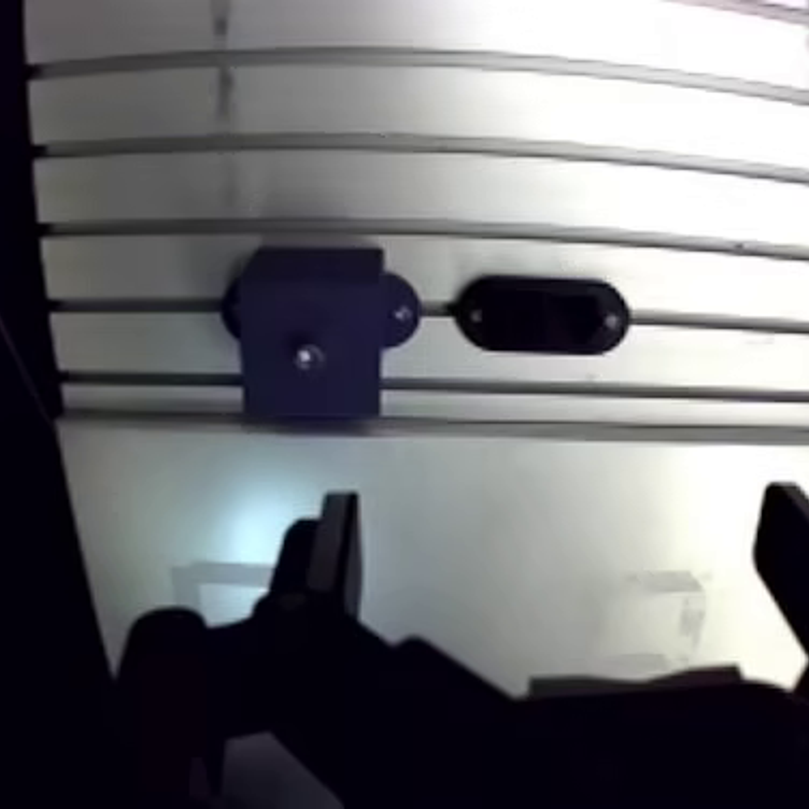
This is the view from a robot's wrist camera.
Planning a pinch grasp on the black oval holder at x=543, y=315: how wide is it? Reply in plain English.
Maybe 0.043 m.
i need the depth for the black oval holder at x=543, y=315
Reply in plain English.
It's 0.481 m away.
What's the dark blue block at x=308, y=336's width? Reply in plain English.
Best guess: 0.077 m.
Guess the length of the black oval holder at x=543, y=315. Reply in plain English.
Around 0.110 m, longest side.
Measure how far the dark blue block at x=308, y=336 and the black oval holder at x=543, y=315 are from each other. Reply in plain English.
Estimated: 0.142 m.
